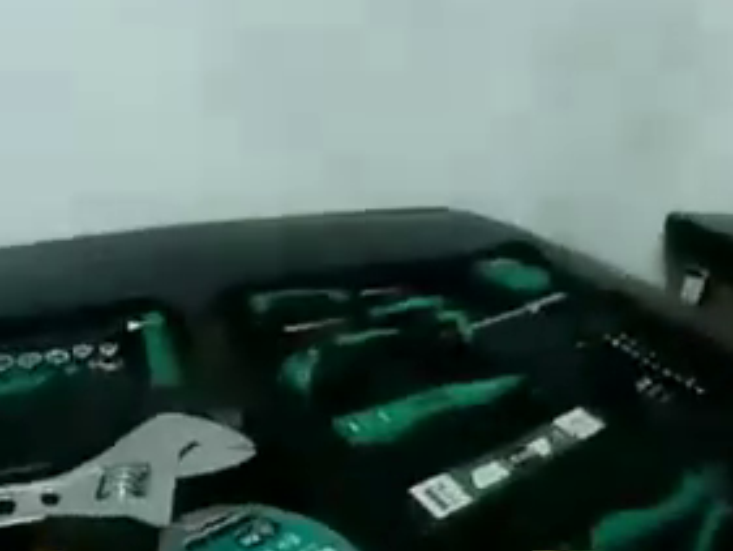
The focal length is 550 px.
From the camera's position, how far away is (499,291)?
36.2 cm

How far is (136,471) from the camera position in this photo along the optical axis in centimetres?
15.6

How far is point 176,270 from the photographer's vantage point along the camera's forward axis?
0.354 m

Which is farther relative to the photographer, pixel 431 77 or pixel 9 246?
pixel 431 77

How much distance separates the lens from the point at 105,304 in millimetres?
275

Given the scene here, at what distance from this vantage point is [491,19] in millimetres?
683

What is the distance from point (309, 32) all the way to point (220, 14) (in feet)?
0.336

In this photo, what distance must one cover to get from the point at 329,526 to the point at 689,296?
1.279 metres

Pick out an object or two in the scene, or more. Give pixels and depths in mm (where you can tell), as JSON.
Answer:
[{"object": "open black toolbox", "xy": [233, 259]}, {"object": "silver wrench", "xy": [113, 471], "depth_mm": 154}]

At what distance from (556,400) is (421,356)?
2.73 inches

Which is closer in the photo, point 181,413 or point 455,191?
point 181,413

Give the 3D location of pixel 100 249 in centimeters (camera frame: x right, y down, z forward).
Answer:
(-21.6, -2.4, 41.3)

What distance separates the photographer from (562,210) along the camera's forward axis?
0.888 metres

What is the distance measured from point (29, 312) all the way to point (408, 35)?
53.7 cm

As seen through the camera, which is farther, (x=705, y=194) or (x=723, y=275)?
(x=705, y=194)

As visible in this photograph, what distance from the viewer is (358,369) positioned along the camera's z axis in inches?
9.65

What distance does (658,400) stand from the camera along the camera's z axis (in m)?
0.248

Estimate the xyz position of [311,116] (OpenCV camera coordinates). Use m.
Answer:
(-0.058, -0.178, 0.596)
